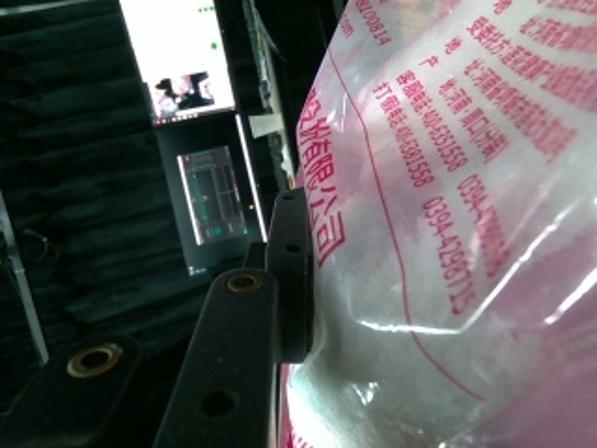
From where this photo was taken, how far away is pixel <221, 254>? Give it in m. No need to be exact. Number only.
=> 1.9
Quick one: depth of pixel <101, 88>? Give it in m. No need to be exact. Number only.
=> 2.1
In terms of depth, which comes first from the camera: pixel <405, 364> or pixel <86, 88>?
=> pixel <405, 364>
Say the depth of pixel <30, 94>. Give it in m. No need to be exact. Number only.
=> 2.1
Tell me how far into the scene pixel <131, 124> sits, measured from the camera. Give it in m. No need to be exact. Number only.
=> 2.1
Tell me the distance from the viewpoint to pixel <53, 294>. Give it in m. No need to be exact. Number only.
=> 2.2
